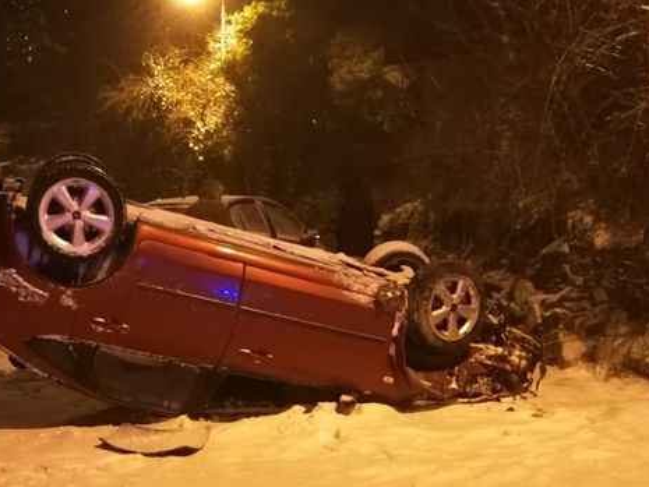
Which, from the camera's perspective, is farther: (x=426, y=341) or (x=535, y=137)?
(x=535, y=137)

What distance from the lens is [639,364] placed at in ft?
29.0

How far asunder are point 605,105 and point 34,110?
20930mm

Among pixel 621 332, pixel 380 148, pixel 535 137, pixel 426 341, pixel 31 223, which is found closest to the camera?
pixel 31 223

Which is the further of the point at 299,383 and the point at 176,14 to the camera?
the point at 176,14

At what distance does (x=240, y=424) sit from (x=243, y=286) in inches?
40.9

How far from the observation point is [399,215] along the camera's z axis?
1548 cm

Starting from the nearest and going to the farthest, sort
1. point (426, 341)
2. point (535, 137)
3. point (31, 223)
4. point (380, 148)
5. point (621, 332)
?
1. point (31, 223)
2. point (426, 341)
3. point (621, 332)
4. point (535, 137)
5. point (380, 148)

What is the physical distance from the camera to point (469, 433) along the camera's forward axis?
657 cm

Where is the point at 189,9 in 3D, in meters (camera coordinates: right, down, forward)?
(-3.11, -5.39, 20.87)

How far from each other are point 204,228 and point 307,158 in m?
13.2

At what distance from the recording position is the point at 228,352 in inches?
256

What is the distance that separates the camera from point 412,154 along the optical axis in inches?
669

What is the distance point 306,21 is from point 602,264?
11.8 metres

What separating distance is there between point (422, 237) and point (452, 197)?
0.84 metres

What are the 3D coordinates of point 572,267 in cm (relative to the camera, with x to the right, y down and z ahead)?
(277, 26, 1033)

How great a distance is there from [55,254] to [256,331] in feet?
4.94

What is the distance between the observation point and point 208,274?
6369 millimetres

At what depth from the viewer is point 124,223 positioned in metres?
6.20

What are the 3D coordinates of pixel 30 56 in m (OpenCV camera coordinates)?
(-4.08, -2.59, 12.51)

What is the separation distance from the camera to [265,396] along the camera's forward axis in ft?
23.9

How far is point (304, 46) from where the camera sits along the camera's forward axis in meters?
19.9

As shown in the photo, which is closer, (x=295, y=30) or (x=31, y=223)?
(x=31, y=223)
